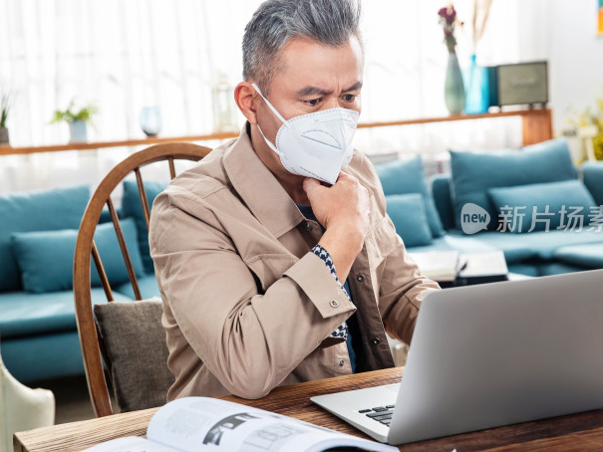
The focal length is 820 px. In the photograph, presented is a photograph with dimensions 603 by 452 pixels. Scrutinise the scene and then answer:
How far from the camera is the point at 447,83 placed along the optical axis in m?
4.69

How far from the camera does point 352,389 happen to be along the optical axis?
1.00 m

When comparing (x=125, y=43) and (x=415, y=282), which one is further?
(x=125, y=43)

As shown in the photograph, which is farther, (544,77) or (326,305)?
(544,77)

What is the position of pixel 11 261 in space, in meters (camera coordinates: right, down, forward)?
(-1.26, 0.15, 3.52)

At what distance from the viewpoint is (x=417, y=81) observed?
4814 millimetres

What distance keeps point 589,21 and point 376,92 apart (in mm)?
1542

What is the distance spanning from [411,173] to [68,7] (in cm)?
194

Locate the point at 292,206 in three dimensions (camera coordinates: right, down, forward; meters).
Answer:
(-0.01, -0.03, 1.28)

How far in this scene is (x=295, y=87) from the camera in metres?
1.25

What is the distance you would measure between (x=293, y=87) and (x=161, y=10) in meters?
3.27

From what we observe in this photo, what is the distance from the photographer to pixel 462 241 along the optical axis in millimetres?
3543

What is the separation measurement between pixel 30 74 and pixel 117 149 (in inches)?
22.4

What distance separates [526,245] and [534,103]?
1.60 m

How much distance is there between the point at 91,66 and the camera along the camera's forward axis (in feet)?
13.8

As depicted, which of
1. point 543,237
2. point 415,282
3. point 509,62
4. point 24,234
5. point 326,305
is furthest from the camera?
point 509,62

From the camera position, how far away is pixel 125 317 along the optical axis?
1395 millimetres

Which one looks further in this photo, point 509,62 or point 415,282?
point 509,62

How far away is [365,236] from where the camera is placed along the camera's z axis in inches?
49.3

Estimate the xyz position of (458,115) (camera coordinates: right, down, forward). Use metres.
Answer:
(0.90, -0.63, 4.66)

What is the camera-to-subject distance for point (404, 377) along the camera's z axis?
75 centimetres

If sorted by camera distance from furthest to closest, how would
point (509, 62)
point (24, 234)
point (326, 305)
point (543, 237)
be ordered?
point (509, 62) → point (24, 234) → point (543, 237) → point (326, 305)

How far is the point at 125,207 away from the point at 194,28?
3.79ft
